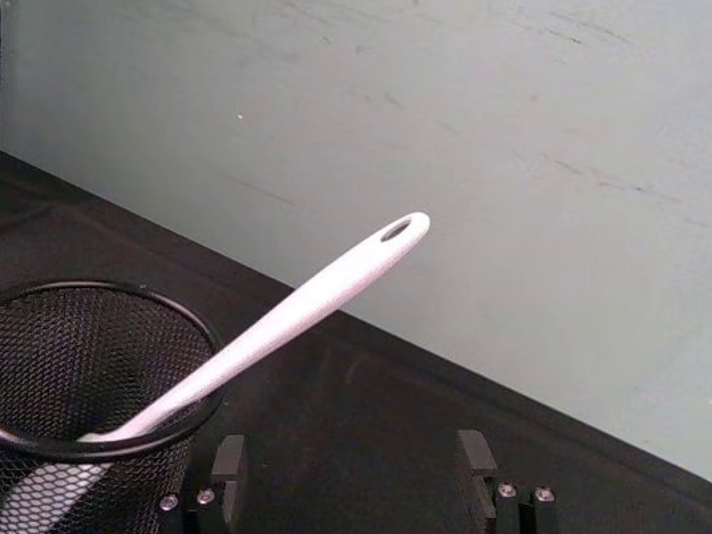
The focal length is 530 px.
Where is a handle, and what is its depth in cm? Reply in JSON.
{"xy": [350, 275], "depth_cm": 15.8}
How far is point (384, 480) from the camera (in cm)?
30.3
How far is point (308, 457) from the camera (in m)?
0.302
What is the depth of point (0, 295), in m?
0.180
